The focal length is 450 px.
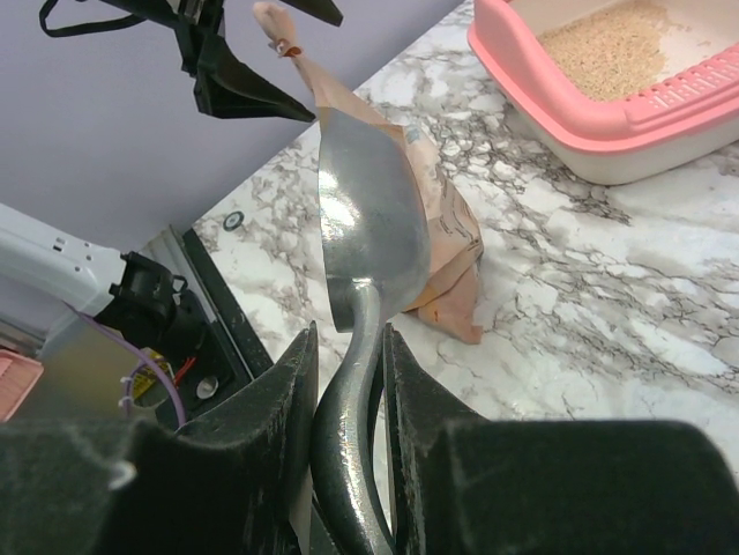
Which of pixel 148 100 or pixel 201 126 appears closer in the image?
pixel 148 100

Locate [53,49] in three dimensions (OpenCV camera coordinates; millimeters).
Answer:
(-424, -306, 595)

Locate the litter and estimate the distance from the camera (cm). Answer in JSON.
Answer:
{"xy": [601, 46], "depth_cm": 60.5}

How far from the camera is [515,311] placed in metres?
0.452

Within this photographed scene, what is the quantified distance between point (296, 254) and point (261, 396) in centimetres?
55.3

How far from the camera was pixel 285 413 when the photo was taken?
0.281ft

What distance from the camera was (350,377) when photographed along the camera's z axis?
124 millimetres

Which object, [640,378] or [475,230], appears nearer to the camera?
[640,378]

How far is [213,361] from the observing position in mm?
571

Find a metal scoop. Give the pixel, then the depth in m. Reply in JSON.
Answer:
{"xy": [370, 220], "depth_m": 0.164}

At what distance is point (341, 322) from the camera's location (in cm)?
16.2

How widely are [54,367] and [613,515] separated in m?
0.866

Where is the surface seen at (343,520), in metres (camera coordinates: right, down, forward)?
(-0.006, 0.051, 0.095)

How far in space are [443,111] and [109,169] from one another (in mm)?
528

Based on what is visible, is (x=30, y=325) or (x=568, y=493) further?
(x=30, y=325)

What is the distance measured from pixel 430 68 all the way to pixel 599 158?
0.424 m

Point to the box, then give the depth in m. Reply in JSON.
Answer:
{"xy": [624, 115], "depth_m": 0.409}

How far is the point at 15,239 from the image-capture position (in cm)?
41.9

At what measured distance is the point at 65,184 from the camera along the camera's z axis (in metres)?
0.684

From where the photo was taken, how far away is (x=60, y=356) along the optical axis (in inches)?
28.41
